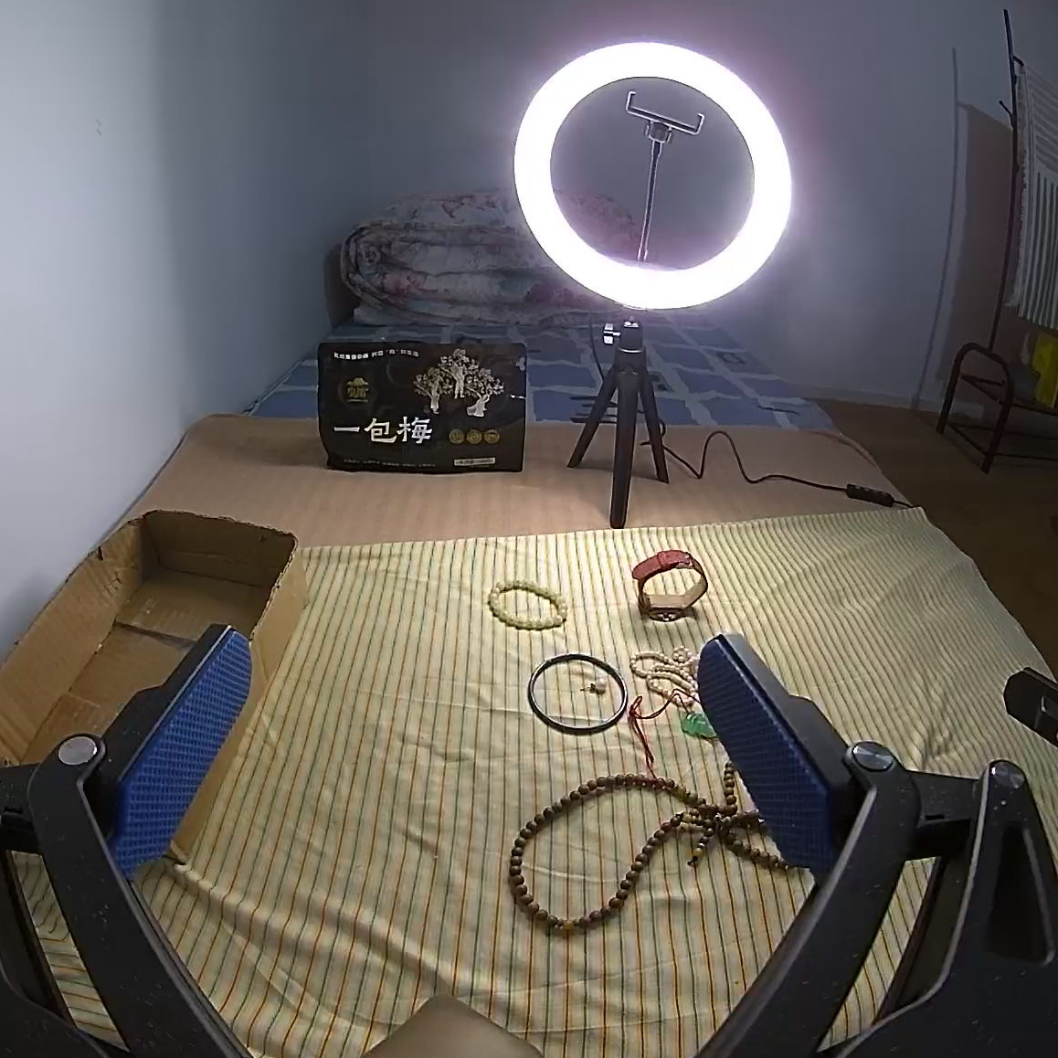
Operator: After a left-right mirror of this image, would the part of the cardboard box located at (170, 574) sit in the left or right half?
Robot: right
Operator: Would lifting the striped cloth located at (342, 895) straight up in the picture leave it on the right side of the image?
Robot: no
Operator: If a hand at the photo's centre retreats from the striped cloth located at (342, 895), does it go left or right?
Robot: right
